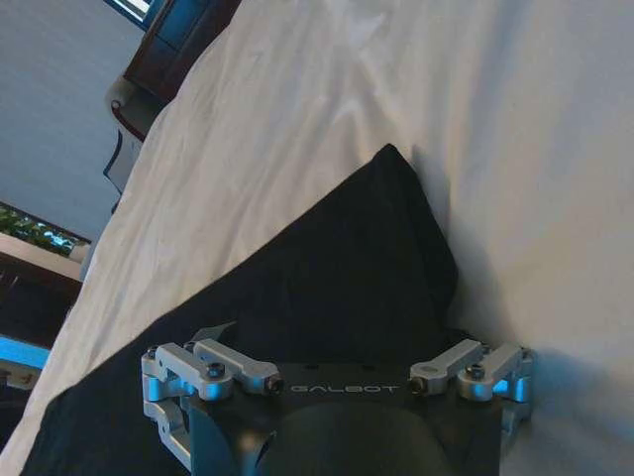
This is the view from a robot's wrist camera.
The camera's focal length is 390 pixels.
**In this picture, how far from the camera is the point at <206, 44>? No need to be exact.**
~2.72 m.

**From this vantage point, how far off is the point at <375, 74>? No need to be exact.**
~0.31 m.

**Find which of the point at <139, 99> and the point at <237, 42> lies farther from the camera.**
The point at <139, 99>.

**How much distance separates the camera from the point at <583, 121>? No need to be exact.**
~0.15 m.

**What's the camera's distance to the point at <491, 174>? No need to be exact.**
~0.18 m.

